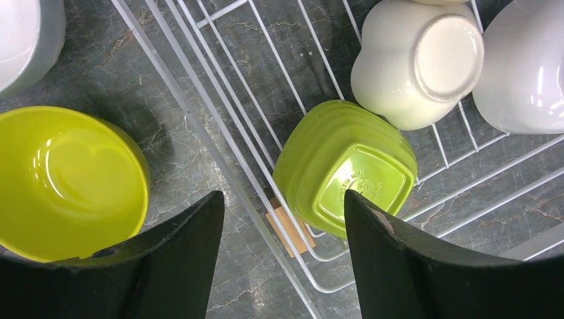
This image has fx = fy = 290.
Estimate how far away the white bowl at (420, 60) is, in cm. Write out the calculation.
True span ≈ 7.9 cm
Edges: (355, 61), (480, 69)
Span in pixels = √((480 − 355)² + (69 − 61)²) = 125 px
Depth = focal length × true span ÷ span in pixels = 290 × 7.9 ÷ 125 = 18.3 cm
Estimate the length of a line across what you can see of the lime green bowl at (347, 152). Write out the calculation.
True span ≈ 9.2 cm
Edges: (289, 137), (401, 204)
Span in pixels = √((401 − 289)² + (204 − 137)²) = 131 px
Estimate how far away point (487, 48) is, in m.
0.209
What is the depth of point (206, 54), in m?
0.224
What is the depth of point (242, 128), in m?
0.243
